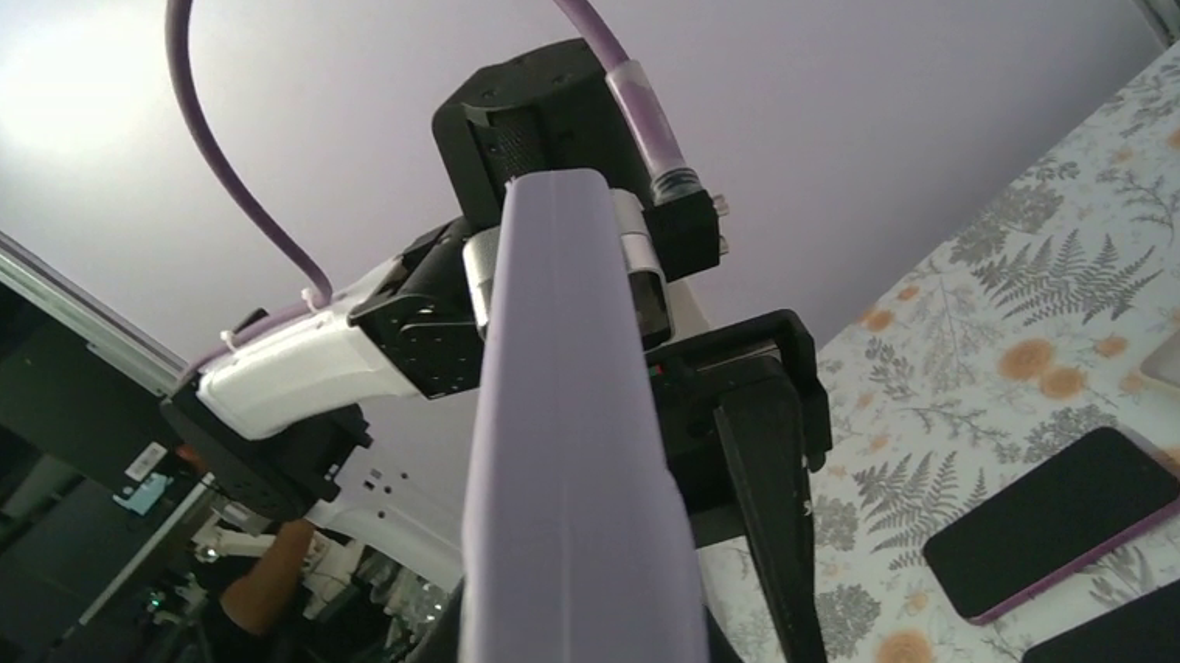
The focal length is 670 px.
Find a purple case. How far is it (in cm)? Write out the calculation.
Position in the image: (1058, 522)
Endpoints: (943, 587), (1161, 455)
Apparent span = √((1161 - 943)² + (587 - 455)²) = 255 px
Physical span ≈ 14.9 cm
Distance = focal length × physical span / apparent span = 670 × 14.9 / 255 = 39.1 cm
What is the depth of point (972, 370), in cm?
55.3
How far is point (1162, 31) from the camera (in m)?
0.670
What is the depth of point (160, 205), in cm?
71.7
